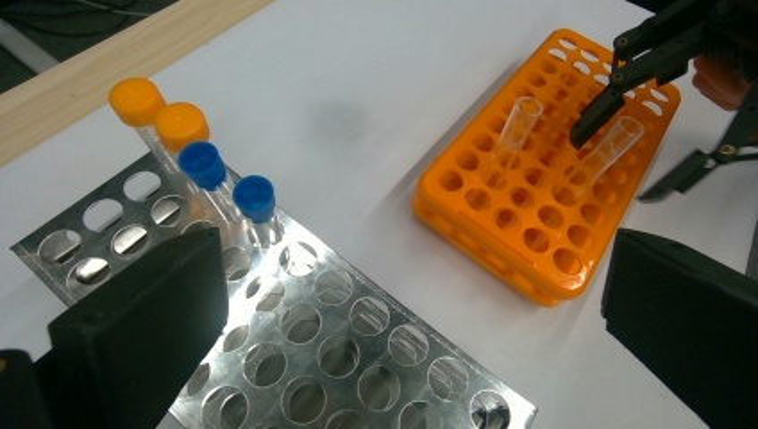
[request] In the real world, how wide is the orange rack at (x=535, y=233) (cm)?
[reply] about 12.3 cm
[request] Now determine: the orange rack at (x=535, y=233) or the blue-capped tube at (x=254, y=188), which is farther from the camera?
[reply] the orange rack
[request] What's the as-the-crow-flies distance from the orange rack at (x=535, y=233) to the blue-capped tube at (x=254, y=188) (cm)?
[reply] about 18.3 cm
